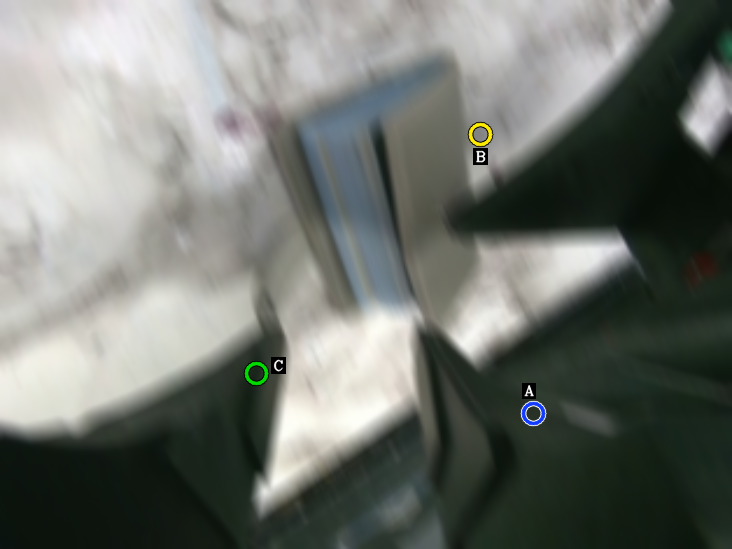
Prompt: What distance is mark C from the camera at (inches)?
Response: 4.6

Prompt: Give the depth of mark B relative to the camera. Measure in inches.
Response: 9.2

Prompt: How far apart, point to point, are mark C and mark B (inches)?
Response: 7.0

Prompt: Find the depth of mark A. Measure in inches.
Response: 3.0

